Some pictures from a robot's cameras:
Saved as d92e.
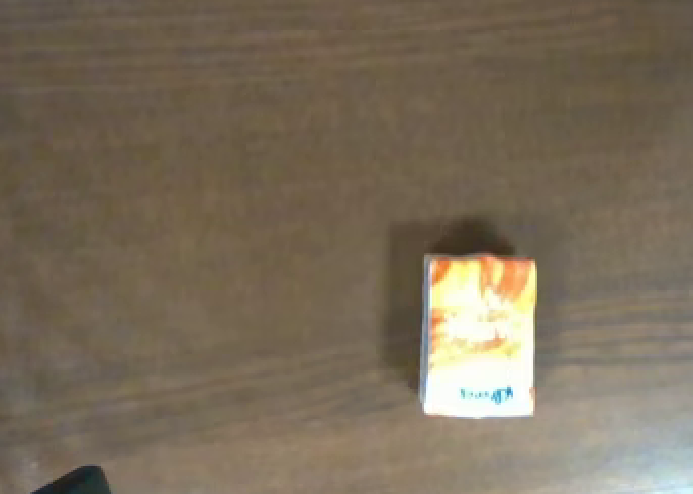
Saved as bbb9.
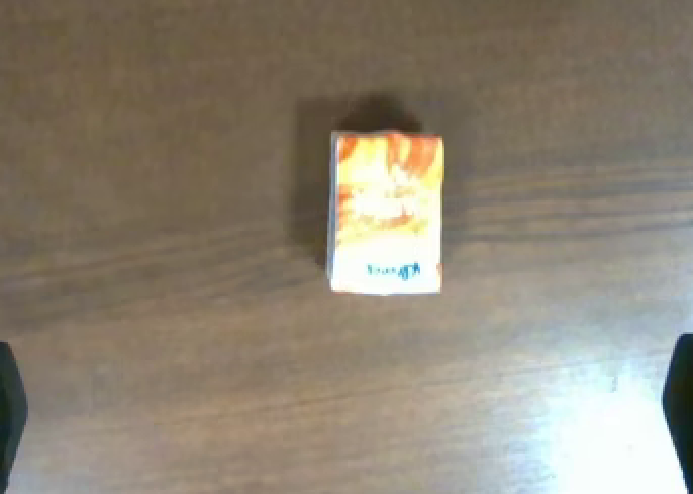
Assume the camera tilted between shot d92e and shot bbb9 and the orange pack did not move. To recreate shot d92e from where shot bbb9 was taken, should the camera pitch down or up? Up
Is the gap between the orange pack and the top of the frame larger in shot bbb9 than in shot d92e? No
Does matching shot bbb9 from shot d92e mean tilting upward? No
